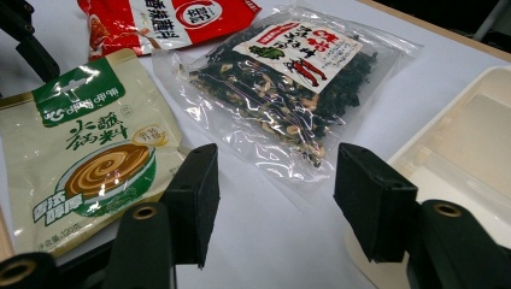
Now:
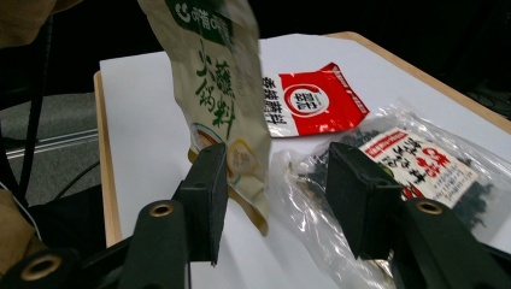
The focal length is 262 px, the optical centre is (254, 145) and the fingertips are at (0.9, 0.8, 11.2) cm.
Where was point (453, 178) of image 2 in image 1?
[341, 50]
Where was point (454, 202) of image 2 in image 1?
[341, 68]
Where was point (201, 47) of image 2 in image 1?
out of view
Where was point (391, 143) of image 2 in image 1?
[282, 31]
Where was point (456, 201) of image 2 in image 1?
[342, 66]
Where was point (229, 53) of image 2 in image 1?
out of view
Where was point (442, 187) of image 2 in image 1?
[331, 58]
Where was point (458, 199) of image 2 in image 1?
[345, 65]
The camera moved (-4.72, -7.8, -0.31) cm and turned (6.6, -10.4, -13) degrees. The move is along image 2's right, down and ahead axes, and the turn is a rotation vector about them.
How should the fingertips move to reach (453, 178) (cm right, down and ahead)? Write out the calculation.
Match in image 1: (341, 50)
Lens distortion: small
Without the rotation = (341, 50) rotated by (-6.6, 10.4, 13) degrees = (411, 104)
Shift in y = 104 - 178 = -74 px
Pixels from centre = 104 - 145 = -41 px
Depth = (focal length * move down - pixels from centre * move ahead) / shift = (262 * (-7.8) - (-41) * (-0.31)) / (-74) = (-2043.6 - 12.71) / (-74) = -2056.31 / (-74) = 27.8 cm
Right of the camera: about 21.4 cm
Down from the camera: about 3.6 cm
From the fingertips = (right, down, depth) - fingertips = (21.4, 3.6, 27.8) - (0.9, 0.8, 11.2) = (20.5, 2.8, 16.6) cm
Between the fingers? no
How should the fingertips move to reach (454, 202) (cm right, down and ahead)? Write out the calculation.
Match in image 1: (341, 68)
Lens distortion: small
Without the rotation = (341, 68) rotated by (-6.6, 10.4, 13) degrees = (408, 123)
Shift in y = 123 - 202 = -79 px
Pixels from centre = 123 - 145 = -22 px
Depth = (focal length * move down - pixels from centre * move ahead) / shift = (262 * (-7.8) - (-22) * (-0.31)) / (-79) = (-2043.6 - 6.82) / (-79) = -2050.42 / (-79) = 26.0 cm
Right of the camera: about 20.1 cm
Down from the camera: about 5.7 cm
From the fingertips = (right, down, depth) - fingertips = (20.1, 5.7, 26.0) - (0.9, 0.8, 11.2) = (19.2, 4.9, 14.8) cm
Between the fingers? no
